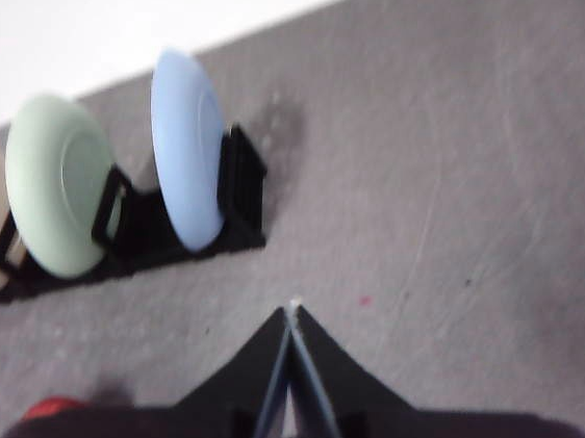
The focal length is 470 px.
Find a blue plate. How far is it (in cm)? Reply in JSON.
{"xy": [187, 124], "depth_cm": 38.2}
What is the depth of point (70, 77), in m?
0.807
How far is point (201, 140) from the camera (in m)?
0.412
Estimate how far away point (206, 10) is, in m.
0.724
